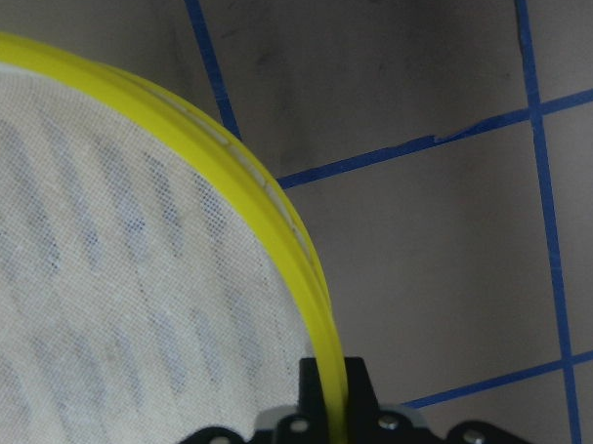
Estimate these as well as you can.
Operator: Find how much deeper the surface at (463, 389) is than the surface at (181, 1) in this image.
Robot: 10.1 cm.
